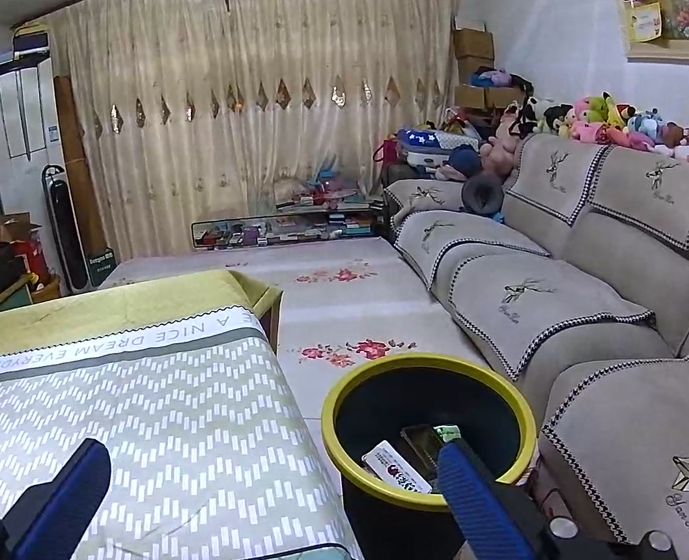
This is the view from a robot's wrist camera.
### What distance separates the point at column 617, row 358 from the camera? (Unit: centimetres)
89.0 cm

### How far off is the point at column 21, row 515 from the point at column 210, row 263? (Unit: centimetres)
242.4 cm

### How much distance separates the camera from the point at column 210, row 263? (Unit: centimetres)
235.4 cm

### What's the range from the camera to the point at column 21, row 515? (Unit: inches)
2.1 in

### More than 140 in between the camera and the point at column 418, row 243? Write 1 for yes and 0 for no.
0

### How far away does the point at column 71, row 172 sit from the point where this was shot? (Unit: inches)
90.5 in

